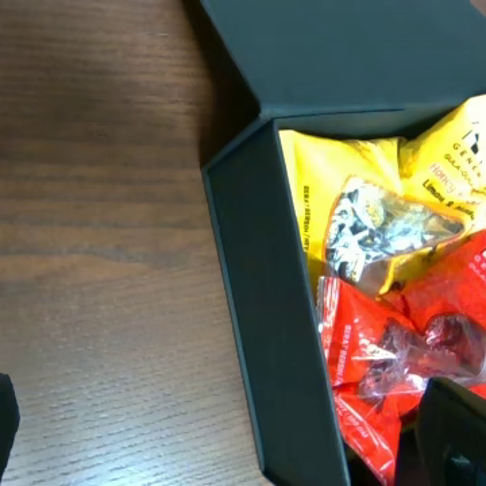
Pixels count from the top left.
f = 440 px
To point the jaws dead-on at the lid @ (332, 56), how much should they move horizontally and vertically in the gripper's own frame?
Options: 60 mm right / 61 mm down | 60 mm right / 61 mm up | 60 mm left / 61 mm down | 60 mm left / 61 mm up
60 mm right / 61 mm up
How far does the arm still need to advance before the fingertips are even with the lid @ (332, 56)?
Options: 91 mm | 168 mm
168 mm
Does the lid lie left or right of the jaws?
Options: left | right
right
